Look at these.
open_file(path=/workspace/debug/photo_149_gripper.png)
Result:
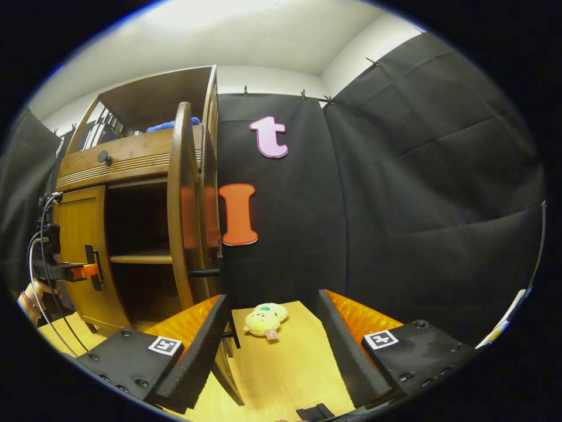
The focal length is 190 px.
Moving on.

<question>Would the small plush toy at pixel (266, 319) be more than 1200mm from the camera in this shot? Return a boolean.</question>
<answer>false</answer>
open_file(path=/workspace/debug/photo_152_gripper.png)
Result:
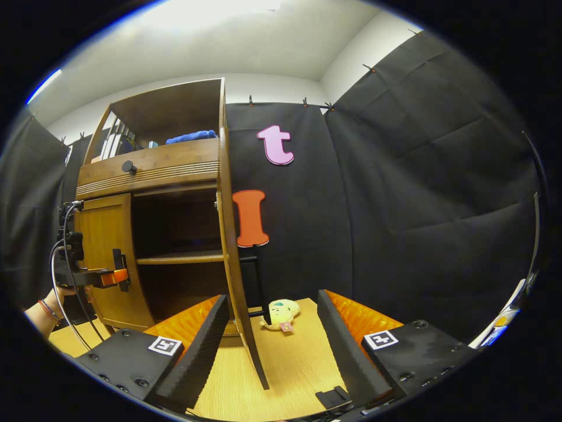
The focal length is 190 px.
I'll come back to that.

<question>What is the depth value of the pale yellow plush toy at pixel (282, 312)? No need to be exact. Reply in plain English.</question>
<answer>The range from the camera to the pale yellow plush toy at pixel (282, 312) is 637mm.</answer>
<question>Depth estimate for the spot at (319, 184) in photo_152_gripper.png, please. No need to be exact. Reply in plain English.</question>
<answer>The spot at (319, 184) in photo_152_gripper.png appears at a camera distance of 1085mm.</answer>
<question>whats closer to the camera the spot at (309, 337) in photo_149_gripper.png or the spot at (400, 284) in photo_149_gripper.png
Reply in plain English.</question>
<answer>Of the spot at (309, 337) in photo_149_gripper.png and the spot at (400, 284) in photo_149_gripper.png, the one in front from the camera's view is the spot at (309, 337) in photo_149_gripper.png.</answer>
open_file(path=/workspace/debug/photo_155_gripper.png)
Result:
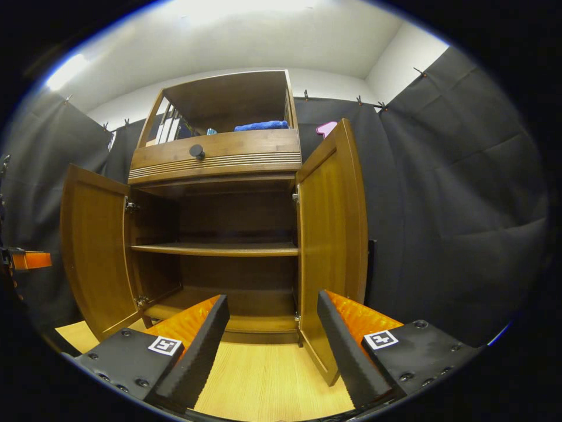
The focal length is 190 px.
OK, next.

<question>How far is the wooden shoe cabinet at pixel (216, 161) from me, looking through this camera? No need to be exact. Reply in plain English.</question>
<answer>Along the camera's viewing axis, the wooden shoe cabinet at pixel (216, 161) is 498mm out.</answer>
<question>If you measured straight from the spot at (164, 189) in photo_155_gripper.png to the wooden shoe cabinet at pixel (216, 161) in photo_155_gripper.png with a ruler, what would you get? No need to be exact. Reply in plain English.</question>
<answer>The Euclidean distance from the spot at (164, 189) in photo_155_gripper.png to the wooden shoe cabinet at pixel (216, 161) in photo_155_gripper.png measures 253mm.</answer>
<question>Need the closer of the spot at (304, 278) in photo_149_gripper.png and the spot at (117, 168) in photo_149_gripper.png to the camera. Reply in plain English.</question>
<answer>Depth-wise, of the spot at (304, 278) in photo_149_gripper.png and the spot at (117, 168) in photo_149_gripper.png, the nearer is the spot at (117, 168) in photo_149_gripper.png.</answer>
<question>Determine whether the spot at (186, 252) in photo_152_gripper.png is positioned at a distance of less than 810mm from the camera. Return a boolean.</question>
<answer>true</answer>
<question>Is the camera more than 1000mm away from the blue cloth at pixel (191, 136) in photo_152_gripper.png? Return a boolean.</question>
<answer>false</answer>
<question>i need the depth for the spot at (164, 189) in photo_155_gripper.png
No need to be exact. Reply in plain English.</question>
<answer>In camera coordinates, the spot at (164, 189) in photo_155_gripper.png has a depth of 570mm.</answer>
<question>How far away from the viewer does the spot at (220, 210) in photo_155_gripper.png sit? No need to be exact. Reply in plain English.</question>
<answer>The spot at (220, 210) in photo_155_gripper.png lies at roughly 848mm from the camera.</answer>
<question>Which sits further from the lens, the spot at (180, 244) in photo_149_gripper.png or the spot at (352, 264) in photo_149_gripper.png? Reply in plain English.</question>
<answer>From the camera's viewpoint, the farther of the spot at (352, 264) in photo_149_gripper.png and the spot at (180, 244) in photo_149_gripper.png is the spot at (352, 264) in photo_149_gripper.png.</answer>
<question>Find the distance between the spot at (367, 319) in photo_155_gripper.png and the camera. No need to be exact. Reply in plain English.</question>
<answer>The image puts the spot at (367, 319) in photo_155_gripper.png at a depth of 90mm.</answer>
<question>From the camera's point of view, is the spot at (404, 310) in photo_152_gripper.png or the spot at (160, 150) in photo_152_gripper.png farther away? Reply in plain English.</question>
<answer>In terms of distance to the camera, between the spot at (160, 150) in photo_152_gripper.png and the spot at (404, 310) in photo_152_gripper.png the larger belongs to the spot at (404, 310) in photo_152_gripper.png.</answer>
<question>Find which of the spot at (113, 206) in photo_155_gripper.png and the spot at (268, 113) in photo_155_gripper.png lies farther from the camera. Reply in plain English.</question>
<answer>Of the spot at (113, 206) in photo_155_gripper.png and the spot at (268, 113) in photo_155_gripper.png, the one with the larger depth is the spot at (268, 113) in photo_155_gripper.png.</answer>
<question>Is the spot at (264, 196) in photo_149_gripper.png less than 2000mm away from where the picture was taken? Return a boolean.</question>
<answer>true</answer>
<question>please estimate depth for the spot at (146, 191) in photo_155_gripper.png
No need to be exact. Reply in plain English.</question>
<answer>The camera sees the spot at (146, 191) in photo_155_gripper.png at a depth of 573mm.</answer>
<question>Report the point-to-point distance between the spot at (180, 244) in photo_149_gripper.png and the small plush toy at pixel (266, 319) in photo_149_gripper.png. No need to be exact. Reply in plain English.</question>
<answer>The straight-line distance between the spot at (180, 244) in photo_149_gripper.png and the small plush toy at pixel (266, 319) in photo_149_gripper.png is 595mm.</answer>
